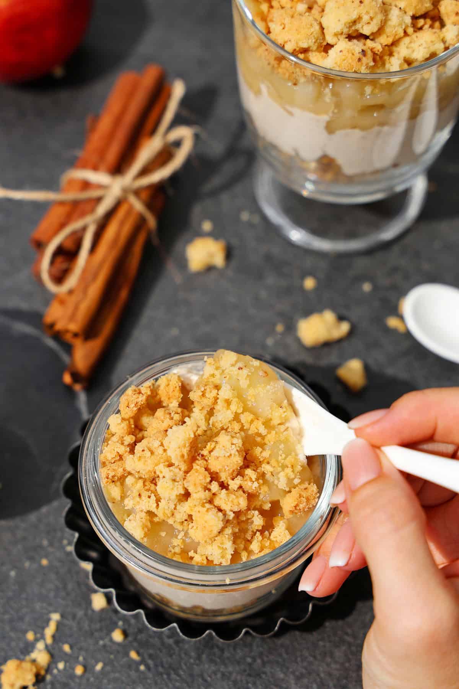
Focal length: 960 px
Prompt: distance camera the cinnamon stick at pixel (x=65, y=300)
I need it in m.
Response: 0.319 m

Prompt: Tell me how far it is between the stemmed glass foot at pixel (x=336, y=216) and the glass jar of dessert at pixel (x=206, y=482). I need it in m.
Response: 0.138 m

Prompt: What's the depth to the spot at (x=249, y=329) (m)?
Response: 0.326 m

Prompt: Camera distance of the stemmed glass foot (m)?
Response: 0.347 m

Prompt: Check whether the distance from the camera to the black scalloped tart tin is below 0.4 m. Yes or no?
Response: yes

